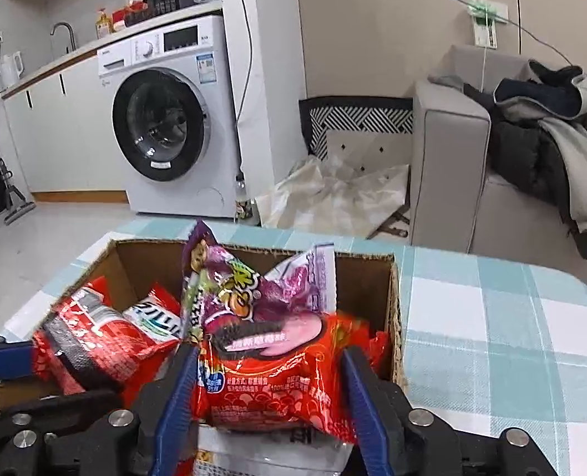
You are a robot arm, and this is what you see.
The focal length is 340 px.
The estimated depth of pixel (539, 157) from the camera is 32.9 inches.
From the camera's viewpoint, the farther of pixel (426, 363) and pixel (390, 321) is pixel (426, 363).
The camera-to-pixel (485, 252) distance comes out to 42.6 inches.
